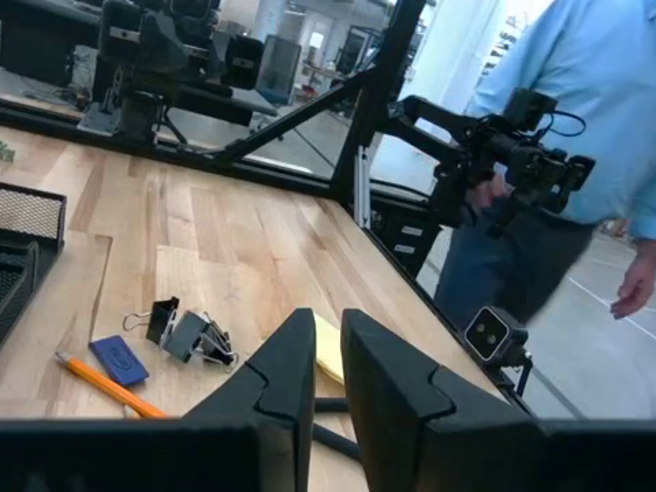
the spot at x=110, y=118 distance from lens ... 28.2 in
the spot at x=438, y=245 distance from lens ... 39.5 in
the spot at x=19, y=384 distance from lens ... 9.9 in
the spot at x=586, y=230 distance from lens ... 36.6 in
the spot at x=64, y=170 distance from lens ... 21.2 in
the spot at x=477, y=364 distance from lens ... 18.1 in
